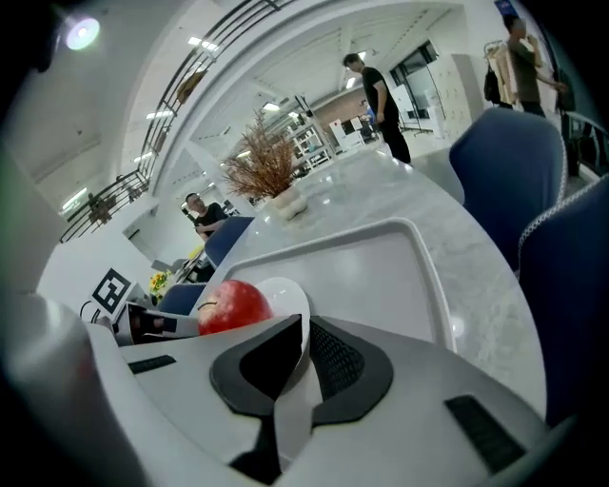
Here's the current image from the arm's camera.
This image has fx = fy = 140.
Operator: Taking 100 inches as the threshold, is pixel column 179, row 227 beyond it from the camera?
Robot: Yes
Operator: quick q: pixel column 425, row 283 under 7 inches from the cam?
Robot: Yes
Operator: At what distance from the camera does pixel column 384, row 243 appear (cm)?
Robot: About 16.2 centimeters
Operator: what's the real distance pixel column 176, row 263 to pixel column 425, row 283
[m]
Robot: About 2.831 meters
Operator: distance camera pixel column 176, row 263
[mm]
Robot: About 1863 millimeters
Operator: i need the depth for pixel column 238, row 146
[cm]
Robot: About 207.3 centimeters
